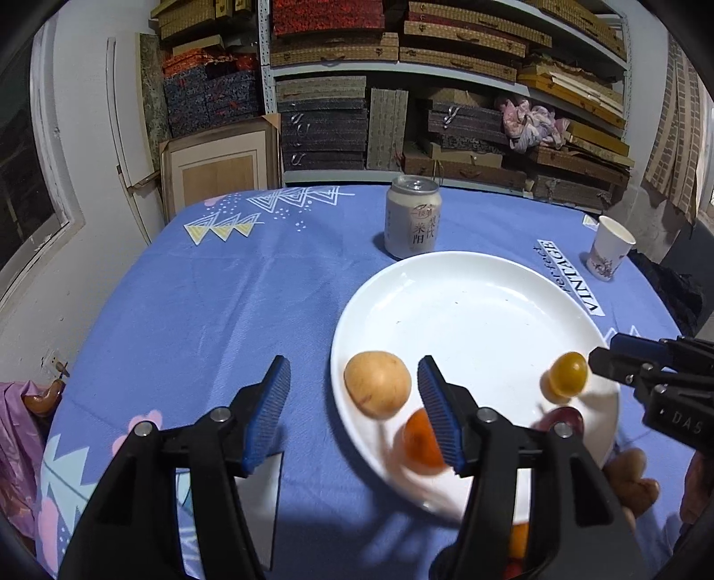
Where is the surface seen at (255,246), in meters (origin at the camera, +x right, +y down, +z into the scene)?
(-0.132, -0.065, 0.351)

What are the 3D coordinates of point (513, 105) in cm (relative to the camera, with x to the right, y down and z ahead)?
(74.8, -88.1, 88.6)

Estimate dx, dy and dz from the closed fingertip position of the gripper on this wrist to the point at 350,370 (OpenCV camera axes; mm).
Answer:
(-1, 14, 41)

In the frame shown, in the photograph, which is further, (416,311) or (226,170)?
(226,170)

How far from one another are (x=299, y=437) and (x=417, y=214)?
0.239 metres

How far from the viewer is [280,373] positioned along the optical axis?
0.104 m

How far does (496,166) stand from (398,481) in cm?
135.8

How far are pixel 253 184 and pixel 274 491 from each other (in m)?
1.196

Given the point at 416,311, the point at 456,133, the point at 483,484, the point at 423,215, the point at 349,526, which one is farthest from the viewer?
the point at 456,133

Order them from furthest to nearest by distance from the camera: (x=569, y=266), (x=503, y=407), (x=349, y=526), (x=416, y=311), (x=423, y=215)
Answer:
(x=569, y=266), (x=423, y=215), (x=416, y=311), (x=503, y=407), (x=349, y=526)

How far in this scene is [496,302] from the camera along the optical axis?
26.0 cm

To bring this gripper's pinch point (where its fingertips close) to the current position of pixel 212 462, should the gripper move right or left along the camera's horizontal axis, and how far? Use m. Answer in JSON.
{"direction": "left", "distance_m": 0.033}

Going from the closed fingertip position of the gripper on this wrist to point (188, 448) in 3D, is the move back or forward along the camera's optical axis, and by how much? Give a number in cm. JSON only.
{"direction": "back", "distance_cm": 7.3}

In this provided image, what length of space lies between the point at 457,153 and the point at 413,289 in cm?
110.1

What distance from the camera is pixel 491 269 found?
0.269 meters

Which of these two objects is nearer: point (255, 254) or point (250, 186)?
point (255, 254)

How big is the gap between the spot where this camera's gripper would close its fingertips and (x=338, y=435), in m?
0.081

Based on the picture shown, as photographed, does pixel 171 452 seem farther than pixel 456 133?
No

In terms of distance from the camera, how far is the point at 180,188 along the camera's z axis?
108.1cm

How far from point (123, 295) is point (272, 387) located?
341 mm

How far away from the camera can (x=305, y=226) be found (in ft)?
1.262

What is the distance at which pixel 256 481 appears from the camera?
0.485 ft

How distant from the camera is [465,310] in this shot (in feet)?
0.837

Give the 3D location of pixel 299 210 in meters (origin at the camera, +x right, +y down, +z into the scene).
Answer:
(-0.085, -0.132, 0.415)

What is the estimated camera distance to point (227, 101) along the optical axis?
0.977 metres

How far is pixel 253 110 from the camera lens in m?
1.015

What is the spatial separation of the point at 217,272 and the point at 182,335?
0.100 m
